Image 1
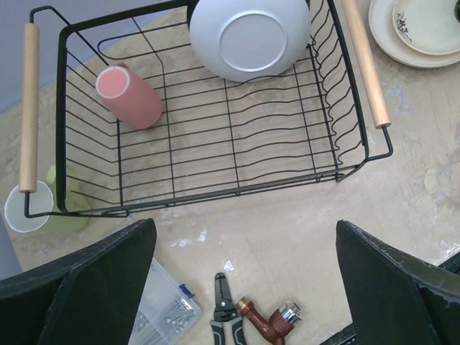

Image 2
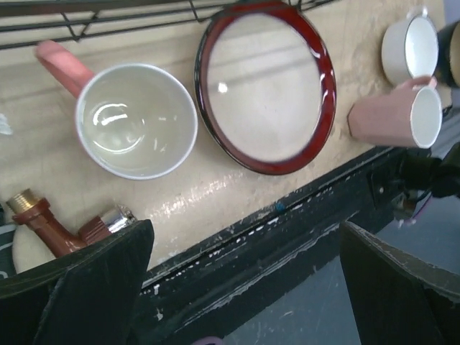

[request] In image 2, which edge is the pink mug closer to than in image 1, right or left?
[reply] right
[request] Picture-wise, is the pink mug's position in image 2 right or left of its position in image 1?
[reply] right
